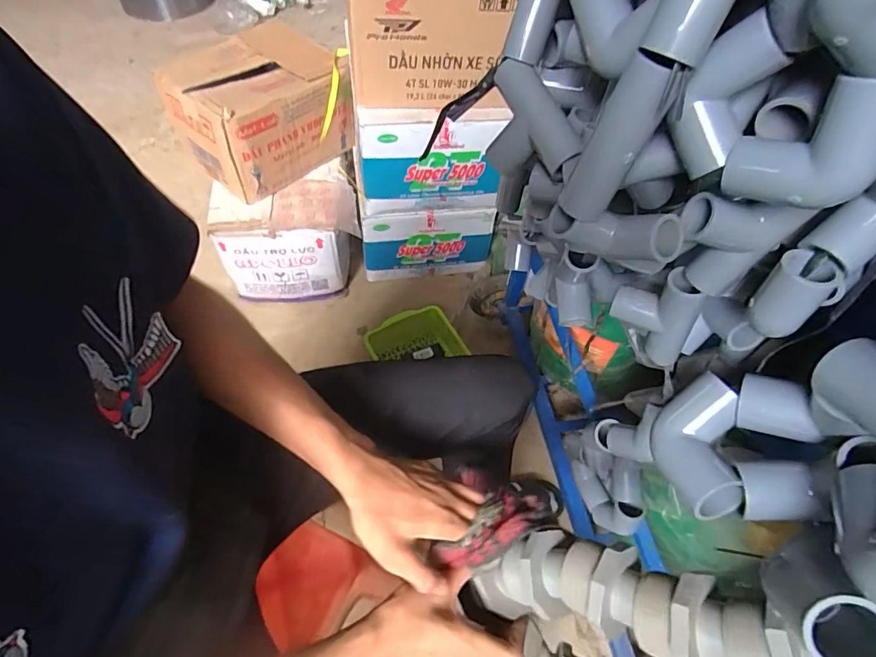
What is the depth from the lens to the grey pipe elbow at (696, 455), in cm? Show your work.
Edge pixels: (705, 373), (714, 519)
Real span across the line of sight ~ 11.2 cm
Apparent span = sqrt((714 - 705)**2 + (519 - 373)**2) = 146 px
Focal length ~ 470 px
Depth = focal length * real span / apparent span = 470 * 11.2 / 146 = 36.1 cm
